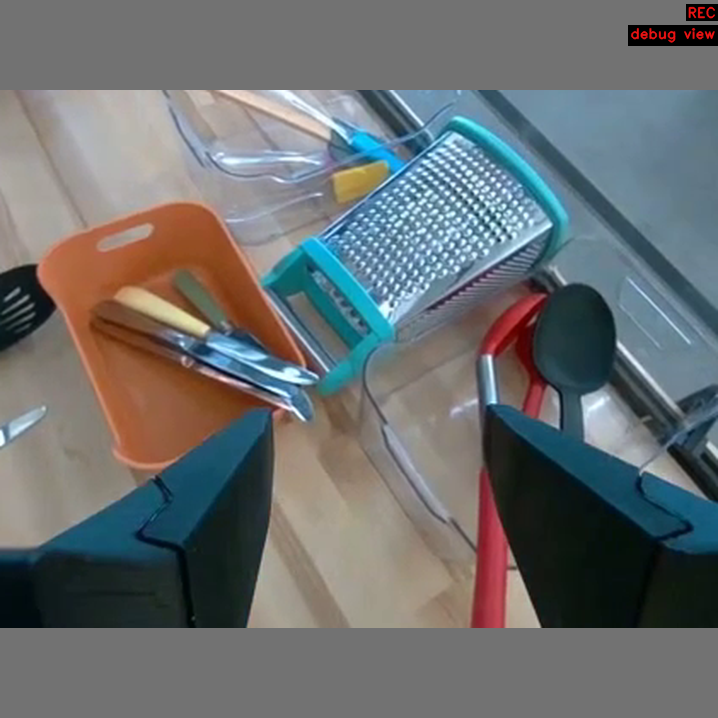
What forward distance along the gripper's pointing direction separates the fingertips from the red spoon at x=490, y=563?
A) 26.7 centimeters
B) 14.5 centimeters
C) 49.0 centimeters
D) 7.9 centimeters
B
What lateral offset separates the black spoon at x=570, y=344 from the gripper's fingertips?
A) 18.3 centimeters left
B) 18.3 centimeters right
B
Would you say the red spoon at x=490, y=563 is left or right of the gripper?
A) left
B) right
B
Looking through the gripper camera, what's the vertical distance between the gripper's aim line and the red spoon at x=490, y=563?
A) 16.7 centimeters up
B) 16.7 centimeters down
B
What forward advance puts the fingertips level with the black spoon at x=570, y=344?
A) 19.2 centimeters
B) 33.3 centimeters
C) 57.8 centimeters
B
